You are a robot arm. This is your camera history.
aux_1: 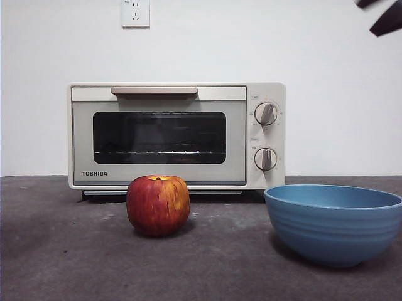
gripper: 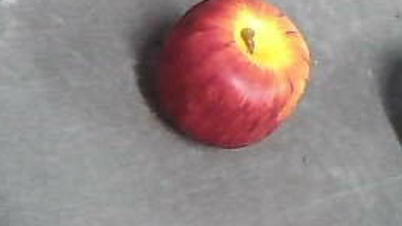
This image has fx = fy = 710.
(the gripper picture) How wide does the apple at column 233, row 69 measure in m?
0.078 metres
